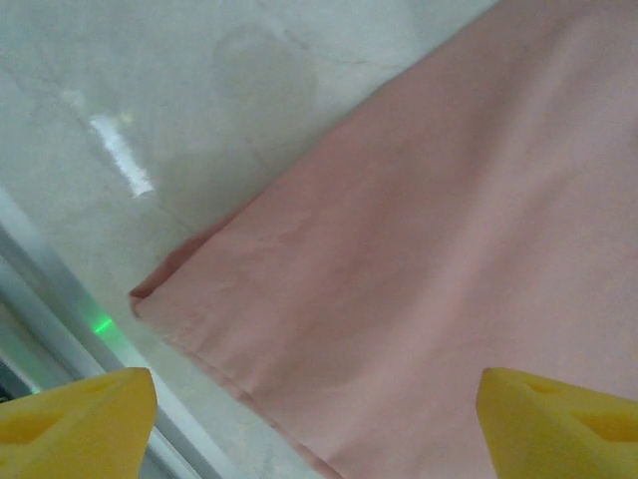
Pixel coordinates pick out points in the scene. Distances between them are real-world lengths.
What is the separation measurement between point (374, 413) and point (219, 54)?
0.148 m

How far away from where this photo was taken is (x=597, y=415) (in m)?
0.070

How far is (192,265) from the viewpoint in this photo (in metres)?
0.133

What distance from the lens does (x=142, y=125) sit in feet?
0.379

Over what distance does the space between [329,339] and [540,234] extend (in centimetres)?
8.8

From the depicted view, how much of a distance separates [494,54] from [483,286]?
8.1 centimetres

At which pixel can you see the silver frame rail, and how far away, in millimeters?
(60, 329), 137 millimeters

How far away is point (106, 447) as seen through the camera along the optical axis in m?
0.073

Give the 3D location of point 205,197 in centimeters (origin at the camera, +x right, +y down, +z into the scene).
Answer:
(-3.4, -1.4, 12.5)

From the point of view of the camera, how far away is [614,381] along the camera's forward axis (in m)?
0.176

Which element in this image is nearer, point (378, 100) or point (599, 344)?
point (378, 100)

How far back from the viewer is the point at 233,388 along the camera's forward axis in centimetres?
15.3

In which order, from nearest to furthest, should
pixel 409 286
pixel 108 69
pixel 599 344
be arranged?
pixel 108 69 → pixel 409 286 → pixel 599 344

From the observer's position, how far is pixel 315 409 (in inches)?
6.37

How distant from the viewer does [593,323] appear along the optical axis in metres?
0.162

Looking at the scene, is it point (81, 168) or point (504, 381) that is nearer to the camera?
point (504, 381)

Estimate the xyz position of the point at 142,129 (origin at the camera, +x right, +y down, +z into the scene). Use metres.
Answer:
(-0.051, -0.033, 0.116)
